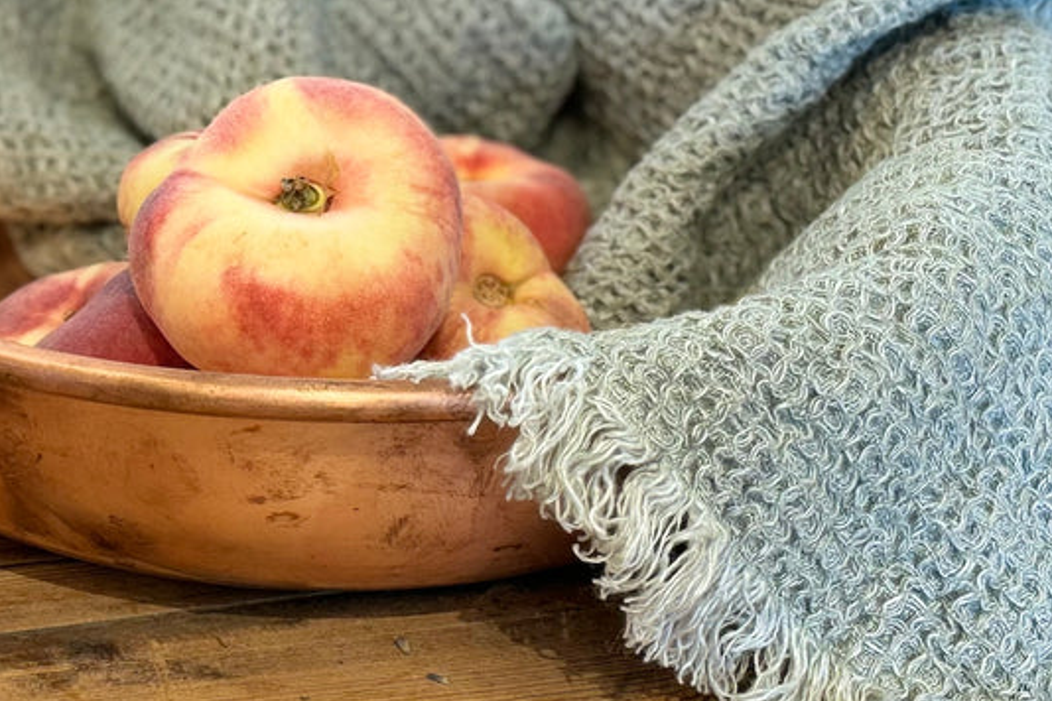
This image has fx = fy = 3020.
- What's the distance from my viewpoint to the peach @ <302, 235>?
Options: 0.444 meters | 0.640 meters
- 0.640 meters
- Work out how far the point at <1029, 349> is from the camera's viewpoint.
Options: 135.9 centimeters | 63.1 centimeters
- 63.1 centimeters
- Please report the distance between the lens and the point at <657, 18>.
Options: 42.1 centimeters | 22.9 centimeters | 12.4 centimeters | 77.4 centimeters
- 77.4 centimeters
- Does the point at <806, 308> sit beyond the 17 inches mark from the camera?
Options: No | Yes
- Yes
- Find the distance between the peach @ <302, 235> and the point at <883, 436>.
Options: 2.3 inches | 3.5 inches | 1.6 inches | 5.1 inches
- 5.1 inches
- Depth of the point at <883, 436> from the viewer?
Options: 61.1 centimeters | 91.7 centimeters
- 61.1 centimeters
